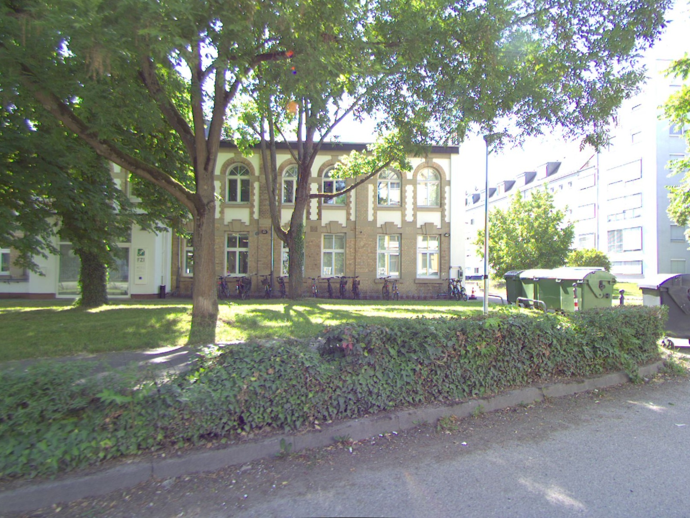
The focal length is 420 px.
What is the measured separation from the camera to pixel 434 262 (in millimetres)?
22642

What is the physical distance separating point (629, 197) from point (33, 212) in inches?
1823

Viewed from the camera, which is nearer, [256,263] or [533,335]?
[533,335]

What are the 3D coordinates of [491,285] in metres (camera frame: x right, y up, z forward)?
(12.20, -2.07, 35.12)

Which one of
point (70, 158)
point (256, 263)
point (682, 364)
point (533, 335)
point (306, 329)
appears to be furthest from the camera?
point (256, 263)

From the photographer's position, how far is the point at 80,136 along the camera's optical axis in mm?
7330

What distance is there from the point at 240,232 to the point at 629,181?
38056 millimetres

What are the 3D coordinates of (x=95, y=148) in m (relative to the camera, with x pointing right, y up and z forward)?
(-4.35, 1.85, 7.50)

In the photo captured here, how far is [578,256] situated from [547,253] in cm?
829

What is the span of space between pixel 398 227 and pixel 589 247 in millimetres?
27703

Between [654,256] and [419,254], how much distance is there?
2824cm

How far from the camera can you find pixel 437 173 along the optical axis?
2264 centimetres

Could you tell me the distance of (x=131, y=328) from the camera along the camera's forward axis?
8002 mm

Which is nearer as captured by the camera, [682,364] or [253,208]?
[682,364]

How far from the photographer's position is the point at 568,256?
135ft

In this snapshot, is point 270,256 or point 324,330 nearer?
point 324,330

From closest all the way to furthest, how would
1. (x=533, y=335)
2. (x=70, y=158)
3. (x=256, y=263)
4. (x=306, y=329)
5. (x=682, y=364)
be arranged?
(x=533, y=335) < (x=682, y=364) < (x=306, y=329) < (x=70, y=158) < (x=256, y=263)

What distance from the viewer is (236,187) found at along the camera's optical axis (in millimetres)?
22301

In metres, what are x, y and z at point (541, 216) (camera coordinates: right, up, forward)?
(17.93, 3.70, 38.51)

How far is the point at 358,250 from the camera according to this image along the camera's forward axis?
867 inches

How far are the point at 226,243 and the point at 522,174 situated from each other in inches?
1949

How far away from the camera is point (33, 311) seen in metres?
11.9

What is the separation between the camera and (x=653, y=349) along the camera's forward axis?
692cm
